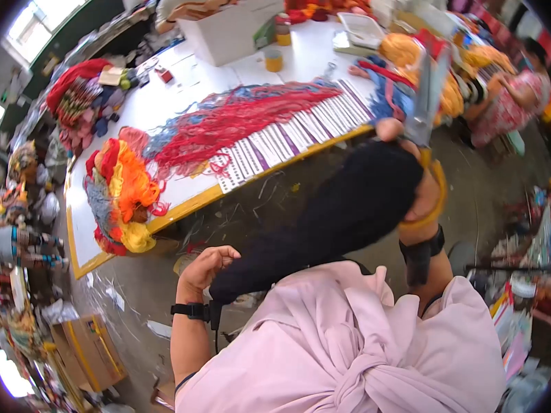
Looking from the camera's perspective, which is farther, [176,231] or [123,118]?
[176,231]

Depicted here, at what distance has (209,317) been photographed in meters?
0.403

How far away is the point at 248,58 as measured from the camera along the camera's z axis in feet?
2.853

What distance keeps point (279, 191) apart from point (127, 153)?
92.0 centimetres

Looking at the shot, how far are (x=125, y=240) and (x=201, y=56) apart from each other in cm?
97.9

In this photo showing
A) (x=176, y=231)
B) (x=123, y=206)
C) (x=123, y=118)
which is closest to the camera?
(x=123, y=206)

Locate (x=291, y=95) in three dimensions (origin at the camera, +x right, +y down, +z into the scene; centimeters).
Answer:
(6.2, -44.8, 76.8)

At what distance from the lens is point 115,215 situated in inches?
25.36

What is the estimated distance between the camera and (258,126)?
0.760 m

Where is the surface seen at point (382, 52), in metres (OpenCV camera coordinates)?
(0.511, -0.743, 0.718)

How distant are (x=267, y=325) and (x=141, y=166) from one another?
0.851 meters

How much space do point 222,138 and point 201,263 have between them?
0.529 meters

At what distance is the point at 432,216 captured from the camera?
0.192 meters

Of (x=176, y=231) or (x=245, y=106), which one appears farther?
(x=176, y=231)

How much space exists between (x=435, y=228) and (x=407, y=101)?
785 mm

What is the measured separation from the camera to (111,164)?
0.666 m

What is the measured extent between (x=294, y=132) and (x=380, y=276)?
56.1 centimetres

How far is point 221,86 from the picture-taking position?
2.788ft

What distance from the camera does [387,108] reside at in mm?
718

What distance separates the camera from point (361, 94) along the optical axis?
0.754 meters

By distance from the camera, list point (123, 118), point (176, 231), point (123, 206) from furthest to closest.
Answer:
point (176, 231)
point (123, 118)
point (123, 206)

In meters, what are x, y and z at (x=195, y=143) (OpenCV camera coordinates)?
(-0.306, -0.243, 0.750)
